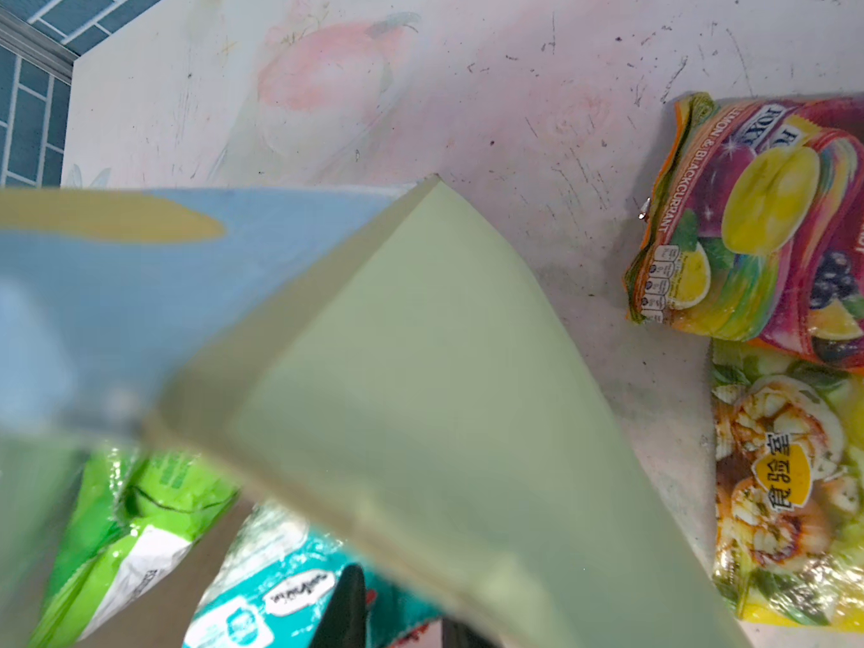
Please state the horizontal and vertical adjustment that aligns the gripper's axis with the orange packet at x=807, y=224. In centimeters, please. Right: 18.2 centimetres; up: 4.5 centimetres.
gripper to the yellow packet at x=861, y=507: go left or go right? Right.
To get my fingers lined up with the green packet at x=118, y=534, which way and how far do I move sideways? In centimeters, please. Left: 8.9 centimetres.
How far forward is the green packet at x=118, y=534, measured from the fingertips along where the gripper points? In centimeters, please. 3.4 centimetres.
